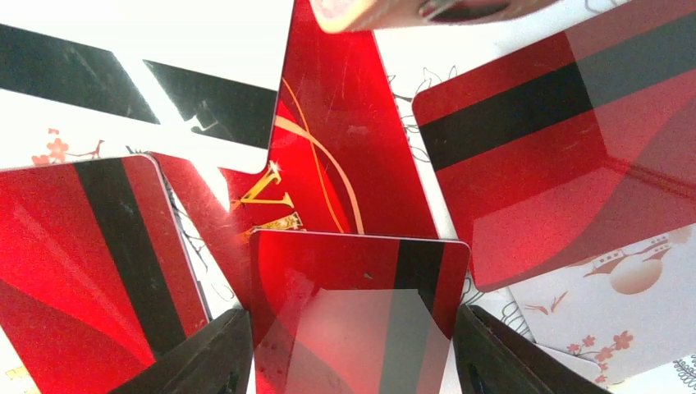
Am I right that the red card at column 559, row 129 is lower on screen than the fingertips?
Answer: No.
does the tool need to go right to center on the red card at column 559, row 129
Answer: Yes.
